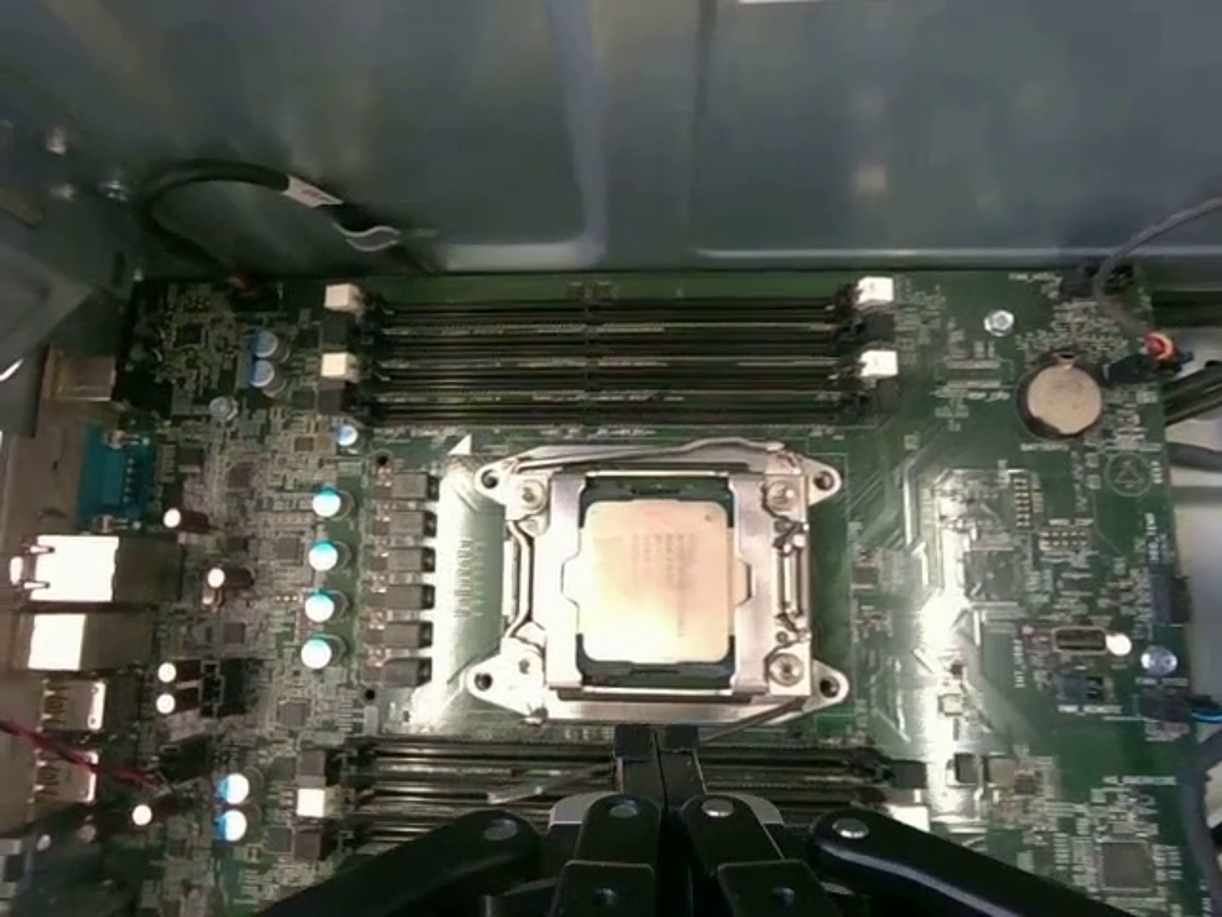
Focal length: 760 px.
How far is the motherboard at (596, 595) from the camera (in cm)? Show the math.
True size ≈ 28.0 cm
Edges: (107, 595), (1182, 595)
Apparent size = 1182 - 107 = 1075 px
Depth = focal length × true size / apparent size = 760 × 28.0 / 1075 = 19.8 cm
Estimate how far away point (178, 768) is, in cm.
19.8
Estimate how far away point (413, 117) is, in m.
0.161
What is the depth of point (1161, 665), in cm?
19.8
